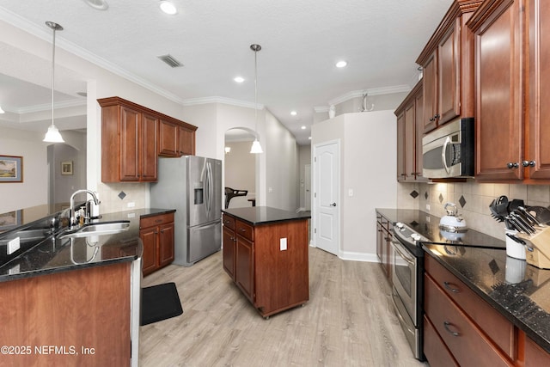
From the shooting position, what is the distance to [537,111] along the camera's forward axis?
1.10 metres

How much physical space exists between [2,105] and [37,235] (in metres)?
5.17

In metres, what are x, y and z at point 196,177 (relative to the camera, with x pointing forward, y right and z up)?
(3.88, -1.30, 0.10)

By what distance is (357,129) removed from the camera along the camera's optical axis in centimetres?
398

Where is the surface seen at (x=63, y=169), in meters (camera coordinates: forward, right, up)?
(6.95, -6.28, 0.41)

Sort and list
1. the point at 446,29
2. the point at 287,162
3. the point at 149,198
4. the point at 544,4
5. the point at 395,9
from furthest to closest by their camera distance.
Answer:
1. the point at 287,162
2. the point at 149,198
3. the point at 395,9
4. the point at 446,29
5. the point at 544,4

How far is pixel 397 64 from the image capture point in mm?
3332

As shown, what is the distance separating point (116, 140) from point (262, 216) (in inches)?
91.5

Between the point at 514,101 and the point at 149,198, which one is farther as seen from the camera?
the point at 149,198

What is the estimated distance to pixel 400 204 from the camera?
385 centimetres

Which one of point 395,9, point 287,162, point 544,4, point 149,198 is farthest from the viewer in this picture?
point 287,162

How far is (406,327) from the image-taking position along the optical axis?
1.98m

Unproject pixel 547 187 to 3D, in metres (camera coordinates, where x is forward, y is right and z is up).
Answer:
(1.45, 1.68, -0.03)

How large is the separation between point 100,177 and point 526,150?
4.20 m

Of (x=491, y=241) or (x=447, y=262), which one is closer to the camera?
(x=447, y=262)

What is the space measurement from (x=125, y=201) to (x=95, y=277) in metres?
2.58

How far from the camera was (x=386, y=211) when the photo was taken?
355cm

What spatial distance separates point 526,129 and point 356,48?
2.29 metres

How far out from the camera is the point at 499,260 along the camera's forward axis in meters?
1.39

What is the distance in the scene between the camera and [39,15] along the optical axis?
2.34m

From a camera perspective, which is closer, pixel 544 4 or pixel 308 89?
pixel 544 4

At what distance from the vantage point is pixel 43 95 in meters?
4.39

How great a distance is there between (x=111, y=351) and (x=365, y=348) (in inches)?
73.3
